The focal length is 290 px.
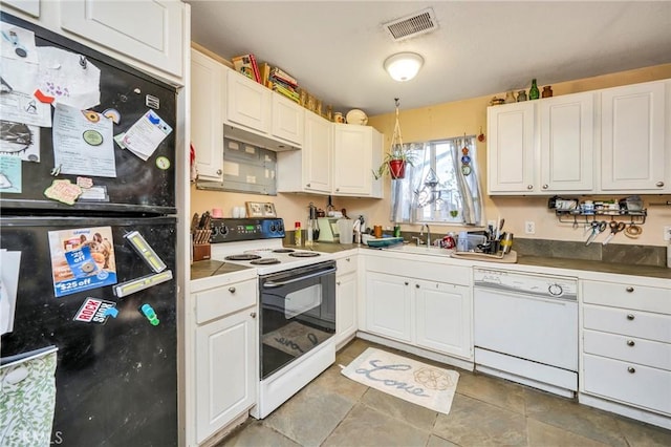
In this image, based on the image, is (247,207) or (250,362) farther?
(247,207)

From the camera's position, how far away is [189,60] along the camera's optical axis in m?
1.33

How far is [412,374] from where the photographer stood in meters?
2.25

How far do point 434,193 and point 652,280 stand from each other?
5.68 ft

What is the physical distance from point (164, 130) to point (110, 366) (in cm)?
88

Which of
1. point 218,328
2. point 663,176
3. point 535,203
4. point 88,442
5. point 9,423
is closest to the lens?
point 9,423

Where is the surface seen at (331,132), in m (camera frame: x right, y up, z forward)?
(-0.04, 0.95, 2.99)

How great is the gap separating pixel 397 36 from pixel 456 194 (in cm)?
165

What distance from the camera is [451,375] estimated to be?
2238mm

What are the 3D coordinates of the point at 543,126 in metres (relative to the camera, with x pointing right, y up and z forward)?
(1.66, 0.77, 2.28)

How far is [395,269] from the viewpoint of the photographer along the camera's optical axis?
2.56 metres

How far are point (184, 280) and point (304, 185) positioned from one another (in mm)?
1547

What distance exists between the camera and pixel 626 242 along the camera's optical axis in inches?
88.4

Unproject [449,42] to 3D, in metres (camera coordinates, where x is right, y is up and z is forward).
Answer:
(0.77, 1.23, 1.94)

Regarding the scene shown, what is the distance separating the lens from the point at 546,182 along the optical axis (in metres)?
2.29

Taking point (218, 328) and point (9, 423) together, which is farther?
point (218, 328)

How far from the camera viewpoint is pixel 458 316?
2.30 m

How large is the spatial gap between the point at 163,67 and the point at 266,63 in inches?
47.3

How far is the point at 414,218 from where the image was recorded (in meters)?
3.15

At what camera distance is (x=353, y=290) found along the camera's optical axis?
8.80ft

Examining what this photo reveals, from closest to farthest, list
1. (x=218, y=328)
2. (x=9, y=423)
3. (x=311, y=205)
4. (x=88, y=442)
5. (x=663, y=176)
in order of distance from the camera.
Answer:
1. (x=9, y=423)
2. (x=88, y=442)
3. (x=218, y=328)
4. (x=663, y=176)
5. (x=311, y=205)

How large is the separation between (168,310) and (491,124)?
270cm
